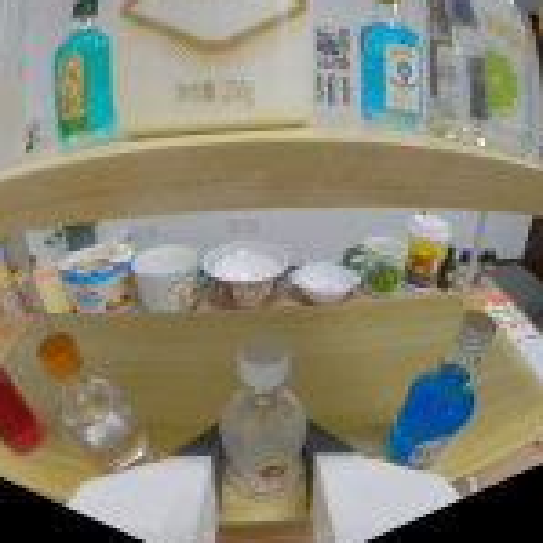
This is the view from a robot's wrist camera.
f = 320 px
what is the distance from camera to the red bottle at (1,406) minus the distance to the orange cap at (60,355)
Answer:
20mm
Which is nearer to the camera, would you say: the wooden counter at (176,355) or the white cap at (264,358)?
Answer:
the white cap
closer one? the grey cap at (475,329) / point (409,23)
Answer:
the grey cap at (475,329)
What's the distance to point (224,242) from the camera position?
Answer:
2029mm
